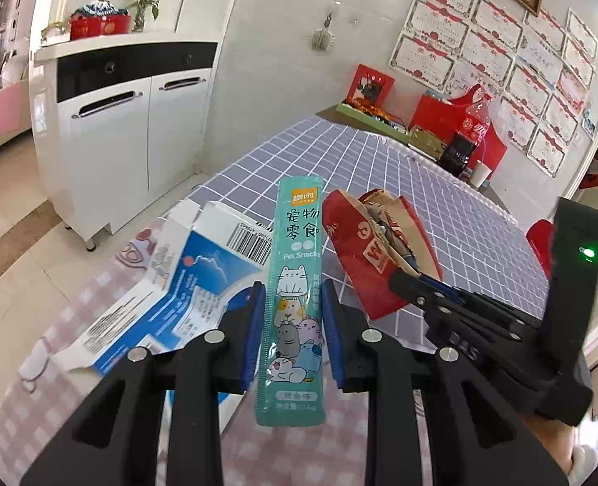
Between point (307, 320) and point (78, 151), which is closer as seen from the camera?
point (307, 320)

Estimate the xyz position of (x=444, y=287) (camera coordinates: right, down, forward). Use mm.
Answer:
(109, 35, 170)

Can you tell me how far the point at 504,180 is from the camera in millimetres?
1011

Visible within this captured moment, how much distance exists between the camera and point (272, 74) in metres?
1.07

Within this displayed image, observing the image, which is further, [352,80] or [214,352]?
[352,80]

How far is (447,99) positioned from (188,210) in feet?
3.98

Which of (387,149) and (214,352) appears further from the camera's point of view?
(387,149)

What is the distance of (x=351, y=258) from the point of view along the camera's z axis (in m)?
0.24

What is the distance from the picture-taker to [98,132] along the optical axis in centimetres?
65.0

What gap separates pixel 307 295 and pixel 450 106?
1.00 m

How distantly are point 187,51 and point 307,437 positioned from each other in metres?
1.31

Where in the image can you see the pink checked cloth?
[62, 317]

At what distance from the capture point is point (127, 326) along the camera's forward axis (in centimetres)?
15.8

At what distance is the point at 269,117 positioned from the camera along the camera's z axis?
1216 millimetres

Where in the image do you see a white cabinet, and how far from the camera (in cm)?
(125, 125), 76.7 cm

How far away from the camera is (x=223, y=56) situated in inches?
41.73

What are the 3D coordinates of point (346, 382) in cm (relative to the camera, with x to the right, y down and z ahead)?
(1.4, 4.1, 6.6)

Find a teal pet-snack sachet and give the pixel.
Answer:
(295, 283)

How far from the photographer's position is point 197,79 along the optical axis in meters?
1.03

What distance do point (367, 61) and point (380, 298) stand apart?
1118 millimetres
